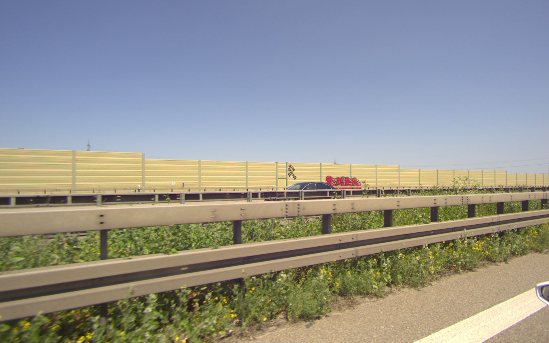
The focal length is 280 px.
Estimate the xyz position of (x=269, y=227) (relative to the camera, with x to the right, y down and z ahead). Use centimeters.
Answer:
(-10, 76, 413)

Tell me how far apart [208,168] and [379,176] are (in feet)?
81.6

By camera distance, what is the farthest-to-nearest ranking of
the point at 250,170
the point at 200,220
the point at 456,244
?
the point at 250,170 → the point at 456,244 → the point at 200,220

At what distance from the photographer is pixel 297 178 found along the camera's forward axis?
3329cm

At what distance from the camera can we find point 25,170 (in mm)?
20807

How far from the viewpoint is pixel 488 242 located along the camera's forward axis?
5.15 meters

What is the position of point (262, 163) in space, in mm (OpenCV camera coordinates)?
(-1570, -1039, 30932)

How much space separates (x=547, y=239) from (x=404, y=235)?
425cm

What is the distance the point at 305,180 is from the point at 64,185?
76.4 ft

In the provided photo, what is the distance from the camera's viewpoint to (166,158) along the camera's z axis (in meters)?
25.9

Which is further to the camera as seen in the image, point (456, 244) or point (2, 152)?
point (2, 152)

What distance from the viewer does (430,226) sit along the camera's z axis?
4603 mm

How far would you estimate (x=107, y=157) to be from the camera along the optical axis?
2349cm

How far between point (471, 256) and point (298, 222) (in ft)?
9.56

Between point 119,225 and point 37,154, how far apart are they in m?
25.1

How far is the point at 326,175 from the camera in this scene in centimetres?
3553

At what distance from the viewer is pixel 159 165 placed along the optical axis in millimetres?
25575

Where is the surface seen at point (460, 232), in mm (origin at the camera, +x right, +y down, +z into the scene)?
(3239, 995, 4963)

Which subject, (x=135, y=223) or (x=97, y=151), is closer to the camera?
(x=135, y=223)

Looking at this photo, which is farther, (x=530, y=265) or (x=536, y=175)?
(x=536, y=175)

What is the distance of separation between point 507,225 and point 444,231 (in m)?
2.16

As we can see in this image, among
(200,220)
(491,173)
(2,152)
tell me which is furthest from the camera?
(491,173)

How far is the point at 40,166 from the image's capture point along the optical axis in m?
21.3
